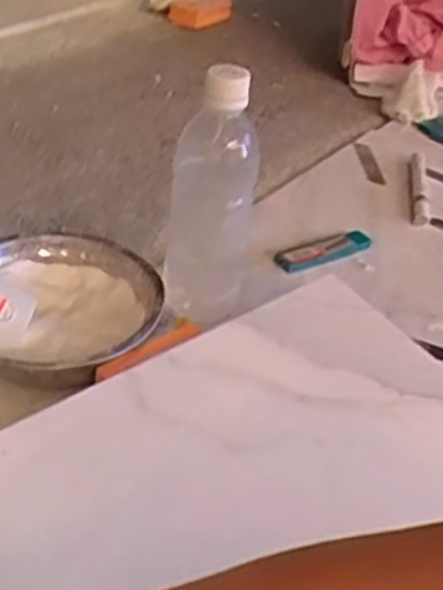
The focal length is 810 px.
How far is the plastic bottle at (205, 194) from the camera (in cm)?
62.3
